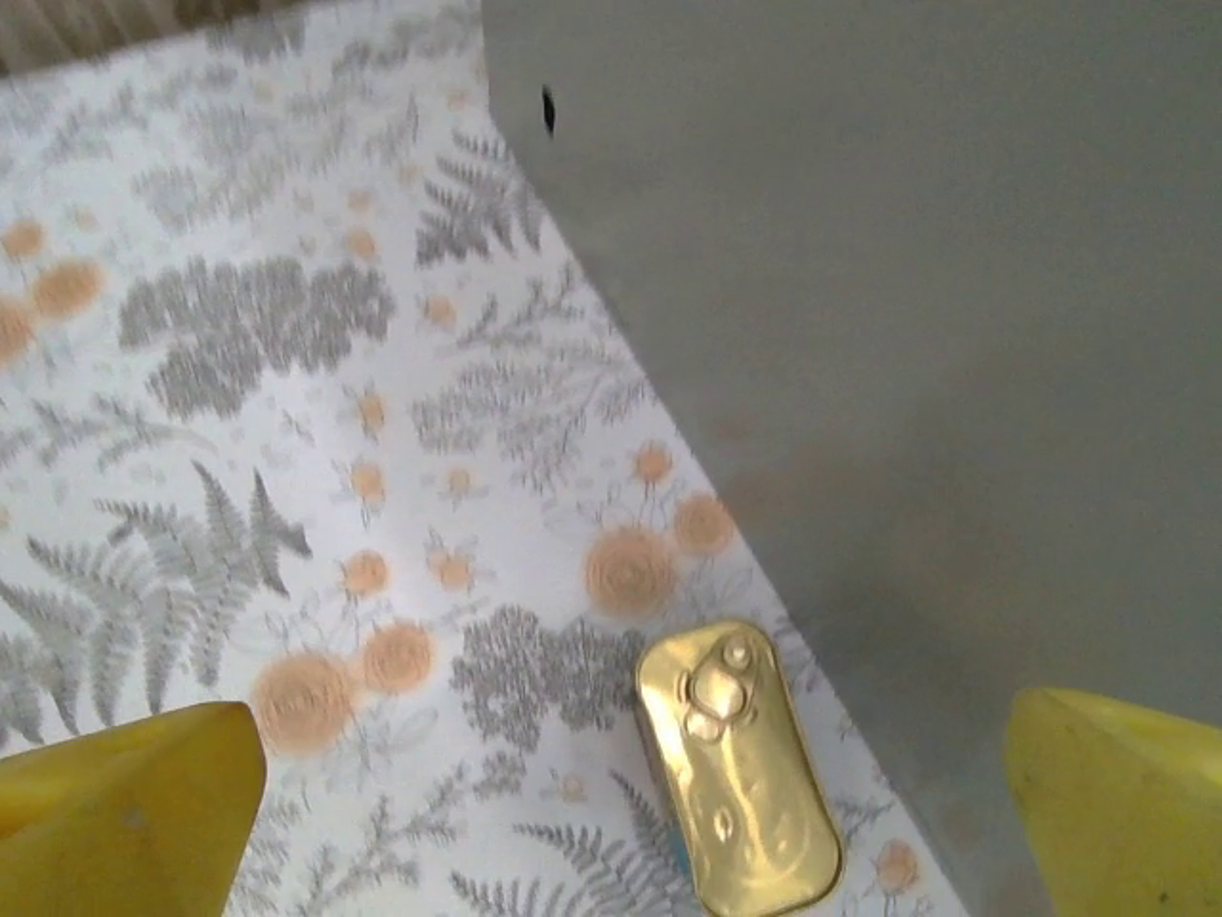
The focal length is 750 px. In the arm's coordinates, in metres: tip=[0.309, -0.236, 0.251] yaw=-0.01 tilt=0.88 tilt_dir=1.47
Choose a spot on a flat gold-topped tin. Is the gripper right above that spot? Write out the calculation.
Flat gold-topped tin: at (737, 767)
Where the gripper would land: (572, 772)
Offset right in the picture ≈ 0.057 m
Offset up in the picture ≈ 0.001 m
Picture right, in the arm's axes = (cos(yaw), sin(yaw)) = (cos(-0.01), sin(-0.01)) = (1.000, -0.010)
Picture up, in the arm's axes = (-sin(yaw), cos(yaw)) = (0.010, 1.000)
Move = offset right × picture right + offset up × picture up = 0.057 × (1.000, -0.010) + 0.001 × (0.010, 1.000) = (0.057, 0.000) m
Target = tip + move = (0.309, -0.236) + (0.057, 0.000) = (0.366, -0.236) m
Distance to move = √(0.057² + 0.000²) = 0.057 m
Lined up (within 0.02 m)? 0.057 ≥ 0.02, so no
